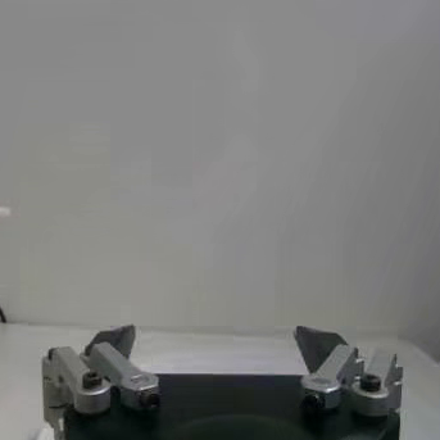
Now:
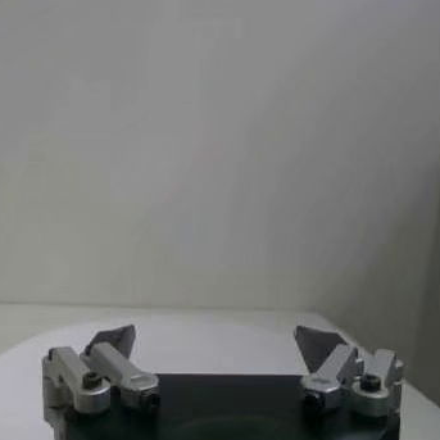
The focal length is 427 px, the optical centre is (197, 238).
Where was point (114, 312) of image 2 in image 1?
[189, 336]
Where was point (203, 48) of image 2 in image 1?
[277, 57]
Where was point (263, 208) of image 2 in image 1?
[347, 225]
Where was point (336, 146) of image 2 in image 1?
[431, 153]
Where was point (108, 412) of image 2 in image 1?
on the gripper
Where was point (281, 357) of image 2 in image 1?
hidden
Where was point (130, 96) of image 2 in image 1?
[201, 113]
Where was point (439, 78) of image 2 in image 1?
out of view
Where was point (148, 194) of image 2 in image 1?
[222, 213]
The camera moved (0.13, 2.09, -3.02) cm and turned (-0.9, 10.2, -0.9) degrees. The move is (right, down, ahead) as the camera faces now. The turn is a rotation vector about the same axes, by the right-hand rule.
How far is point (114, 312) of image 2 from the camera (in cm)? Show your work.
Match in image 1: (189, 336)
Lens distortion: small
With the camera's turn undone = (189, 336) rotated by (0.9, -10.2, 0.9) degrees = (111, 330)
Disparity in y = 330 − 312 = 18 px
Pixels from centre = 330 − 238 = 92 px
Depth = (focal length × move down − pixels from centre × move ahead) ÷ disparity = (427 × 2.09 − 92 × (-3.02)) ÷ 18 = (892.43 − (-277.84)) ÷ 18 = 1170.27 ÷ 18 = 65.0 cm
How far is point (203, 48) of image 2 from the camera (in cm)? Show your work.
Match in image 1: (277, 57)
Lens distortion: small
With the camera's turn undone = (277, 57) rotated by (0.9, -10.2, 0.9) degrees = (203, 53)
Disparity in y = 53 − 48 = 5 px, too small to triangulate
Estimated depth ≈ 64.7 cm
